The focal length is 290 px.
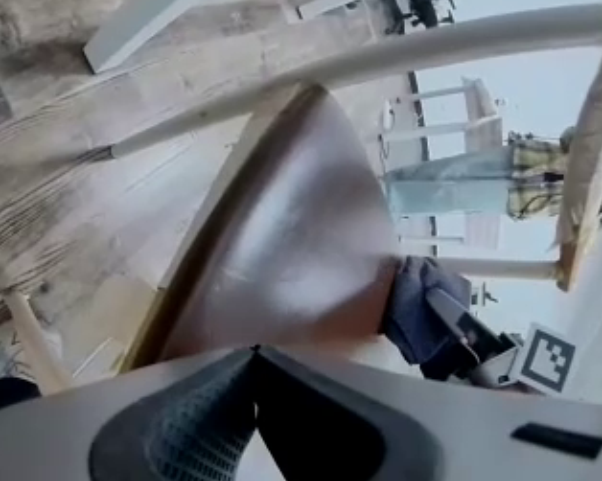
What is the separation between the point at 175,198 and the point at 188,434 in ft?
1.834

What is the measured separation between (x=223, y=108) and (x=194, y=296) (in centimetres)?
22.2

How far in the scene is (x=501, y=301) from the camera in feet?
13.387

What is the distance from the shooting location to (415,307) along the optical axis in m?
0.355

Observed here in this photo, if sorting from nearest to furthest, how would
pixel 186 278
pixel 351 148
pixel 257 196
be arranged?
pixel 186 278 < pixel 257 196 < pixel 351 148

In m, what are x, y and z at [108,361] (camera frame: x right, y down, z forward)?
(-0.346, 0.234, 0.448)

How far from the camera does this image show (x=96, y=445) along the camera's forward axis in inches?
1.92

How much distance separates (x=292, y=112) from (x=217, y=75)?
1.910 ft

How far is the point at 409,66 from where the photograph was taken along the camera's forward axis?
0.183 meters

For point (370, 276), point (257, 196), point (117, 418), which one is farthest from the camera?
point (370, 276)

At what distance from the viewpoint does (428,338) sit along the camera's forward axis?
343 millimetres

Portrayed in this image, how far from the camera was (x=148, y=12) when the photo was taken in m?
0.263

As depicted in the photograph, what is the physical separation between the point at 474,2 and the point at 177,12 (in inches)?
134.98

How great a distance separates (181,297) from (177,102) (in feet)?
1.864

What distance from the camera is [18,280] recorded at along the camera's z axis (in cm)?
31.2

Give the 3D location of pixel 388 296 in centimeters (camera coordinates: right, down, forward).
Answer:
(10.8, 6.9, 35.8)

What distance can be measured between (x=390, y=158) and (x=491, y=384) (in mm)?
2009

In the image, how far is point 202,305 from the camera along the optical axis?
121 mm

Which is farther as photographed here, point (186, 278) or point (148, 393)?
point (186, 278)

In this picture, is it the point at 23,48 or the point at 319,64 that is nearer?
the point at 319,64

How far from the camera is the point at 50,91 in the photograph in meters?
0.320

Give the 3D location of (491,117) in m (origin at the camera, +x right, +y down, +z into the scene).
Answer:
(1.132, -0.679, 1.487)

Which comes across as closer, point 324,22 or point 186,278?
point 186,278
